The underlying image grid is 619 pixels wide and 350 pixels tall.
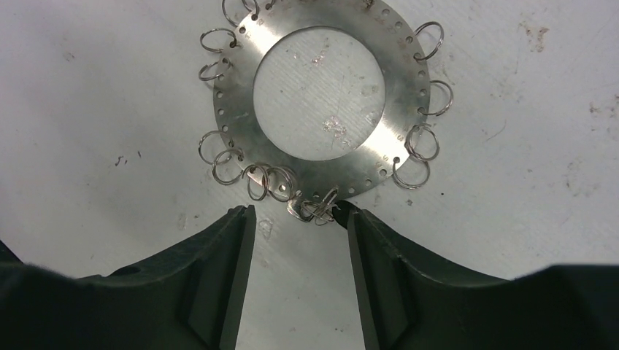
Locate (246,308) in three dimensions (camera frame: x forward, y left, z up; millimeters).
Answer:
(216, 42, -92)

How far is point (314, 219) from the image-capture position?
0.21 m

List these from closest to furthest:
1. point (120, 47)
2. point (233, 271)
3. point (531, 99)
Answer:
point (233, 271) → point (531, 99) → point (120, 47)

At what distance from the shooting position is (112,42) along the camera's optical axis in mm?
219

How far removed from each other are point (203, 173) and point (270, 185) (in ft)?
0.15

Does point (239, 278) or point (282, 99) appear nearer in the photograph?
point (239, 278)

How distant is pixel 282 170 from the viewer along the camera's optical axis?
0.679 ft

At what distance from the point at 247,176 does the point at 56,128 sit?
5.74 inches

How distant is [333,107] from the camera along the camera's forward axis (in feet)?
0.68

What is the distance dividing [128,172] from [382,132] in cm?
17.7

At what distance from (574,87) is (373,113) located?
122 millimetres

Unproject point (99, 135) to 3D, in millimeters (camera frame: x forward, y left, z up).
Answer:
(222, 147, 28)

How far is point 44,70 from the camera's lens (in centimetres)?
22.5

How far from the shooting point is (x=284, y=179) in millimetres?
210

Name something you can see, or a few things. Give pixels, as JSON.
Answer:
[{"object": "keyring", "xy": [452, 97]}]

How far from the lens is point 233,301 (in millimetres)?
118

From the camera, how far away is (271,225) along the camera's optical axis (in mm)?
212

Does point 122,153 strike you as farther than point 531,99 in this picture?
Yes
